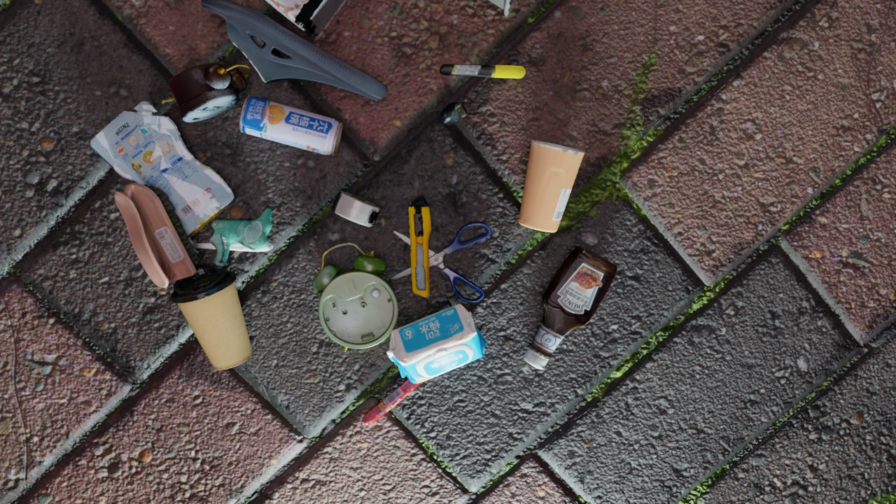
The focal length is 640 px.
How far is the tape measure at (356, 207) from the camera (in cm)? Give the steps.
Edges: (336, 201), (377, 219)
True span across the view ≈ 6.4 cm
Span in pixels = √((377 - 336)² + (219 - 201)²) = 45 px
Distance from the camera = focal length × true span / span in pixels = 640 × 6.4 / 45 = 91.0 cm
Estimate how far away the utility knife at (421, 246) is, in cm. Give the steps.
Edges: (419, 196), (419, 296)
True span across the view ≈ 14.8 cm
Span in pixels = 296 - 196 = 100 px
Distance from the camera = focal length × true span / span in pixels = 640 × 14.8 / 100 = 94.7 cm
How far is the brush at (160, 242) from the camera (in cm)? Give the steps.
Edges: (127, 185), (176, 281)
True span across the view ≈ 14.9 cm
Span in pixels = √((176 - 127)² + (281 - 185)²) = 108 px
Distance from the camera = focal length × true span / span in pixels = 640 × 14.9 / 108 = 88.3 cm
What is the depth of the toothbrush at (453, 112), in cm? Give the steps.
Edges: (440, 114), (467, 114)
True span across the view ≈ 3.4 cm
Span in pixels = 467 - 440 = 27 px
Distance from the camera = focal length × true span / span in pixels = 640 × 3.4 / 27 = 80.6 cm
